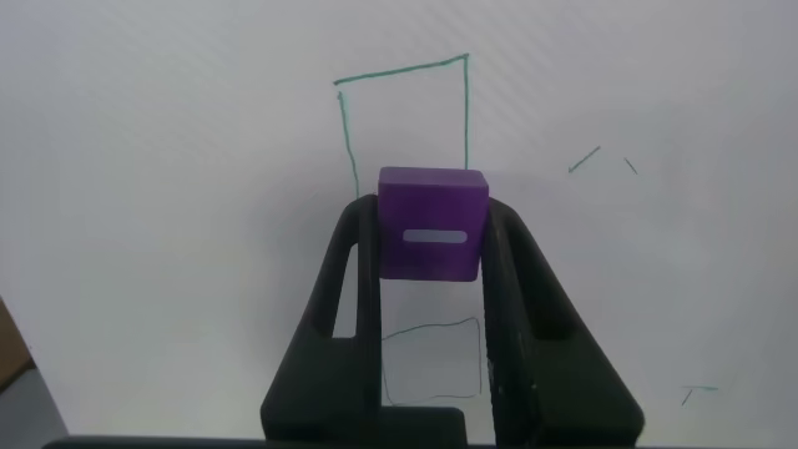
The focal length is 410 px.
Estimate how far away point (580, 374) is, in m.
0.070
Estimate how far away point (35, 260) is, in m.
0.168
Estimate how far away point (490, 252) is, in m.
0.105
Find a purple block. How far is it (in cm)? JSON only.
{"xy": [430, 198], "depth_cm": 10.9}
